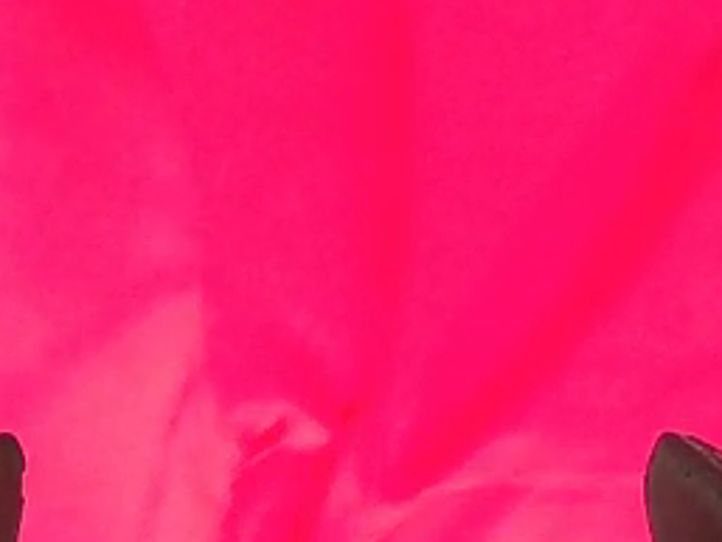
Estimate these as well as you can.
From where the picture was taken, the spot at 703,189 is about 22.4 centimetres away.
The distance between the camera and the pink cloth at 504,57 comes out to 22.6 centimetres.
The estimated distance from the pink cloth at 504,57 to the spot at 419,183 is 3.1 centimetres.
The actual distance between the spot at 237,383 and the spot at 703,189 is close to 10.8 centimetres.
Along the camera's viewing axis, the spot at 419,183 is 23.3 centimetres out.
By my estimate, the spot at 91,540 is 25.9 centimetres from the camera.
